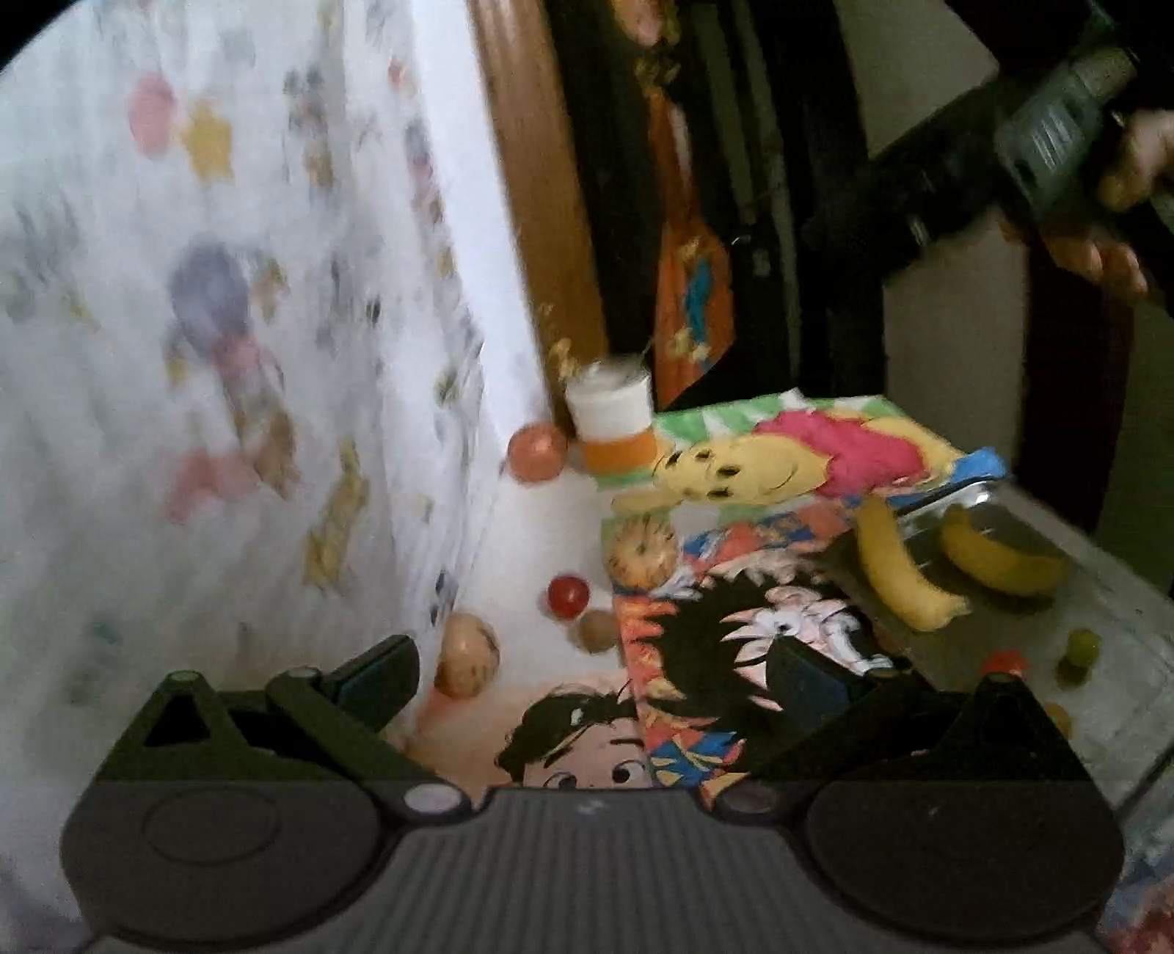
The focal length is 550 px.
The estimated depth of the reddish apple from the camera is 560 millimetres.
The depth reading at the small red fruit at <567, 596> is 370 millimetres.
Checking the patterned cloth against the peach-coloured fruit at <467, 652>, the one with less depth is the patterned cloth.
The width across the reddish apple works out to 63 millimetres.
